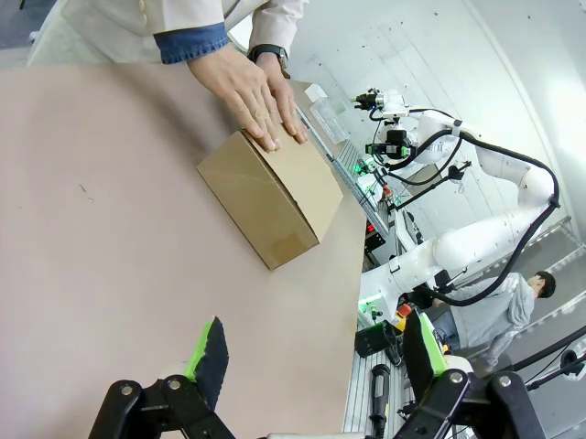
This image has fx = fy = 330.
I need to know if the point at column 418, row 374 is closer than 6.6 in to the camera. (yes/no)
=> Yes.
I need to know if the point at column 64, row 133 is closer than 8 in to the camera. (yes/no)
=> No.
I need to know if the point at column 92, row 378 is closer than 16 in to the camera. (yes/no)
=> Yes.
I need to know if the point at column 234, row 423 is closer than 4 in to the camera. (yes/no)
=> No.
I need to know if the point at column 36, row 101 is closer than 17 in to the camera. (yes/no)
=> Yes.
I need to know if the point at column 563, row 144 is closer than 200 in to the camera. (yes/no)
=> Yes.
